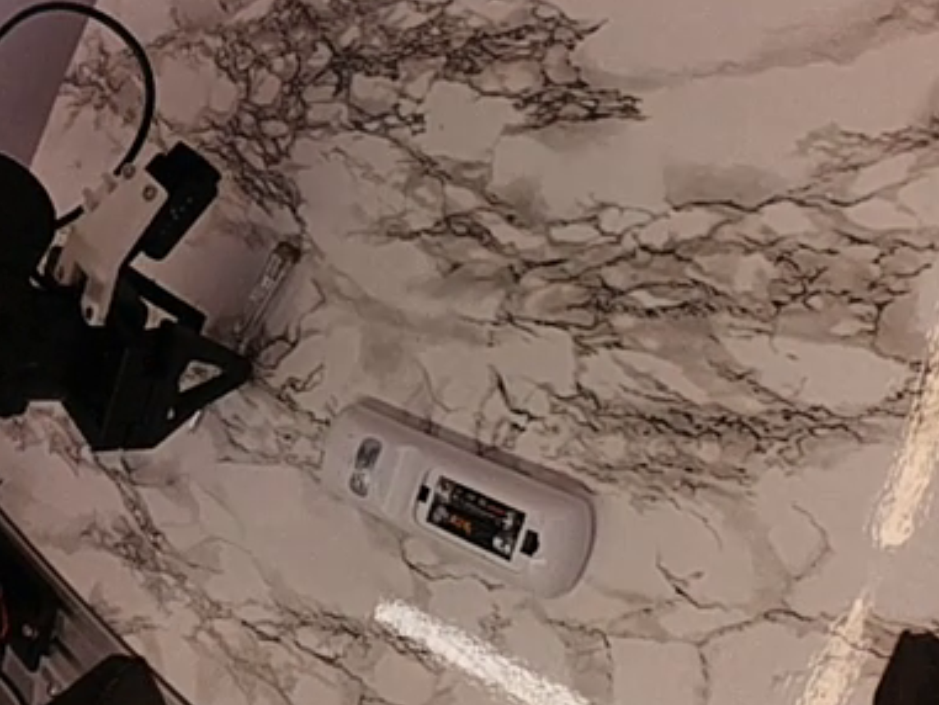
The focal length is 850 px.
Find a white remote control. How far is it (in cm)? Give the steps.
Location: (501, 518)
Endpoints: (438, 543), (475, 457)
Size in pixels = √((475 - 438)² + (543 - 457)²) = 94 px
Real size ≈ 4.1 cm
Distance = focal length × real size / size in pixels = 850 × 4.1 / 94 = 37.1 cm
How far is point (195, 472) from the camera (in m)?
0.47
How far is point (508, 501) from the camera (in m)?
0.34
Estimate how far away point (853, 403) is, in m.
0.30
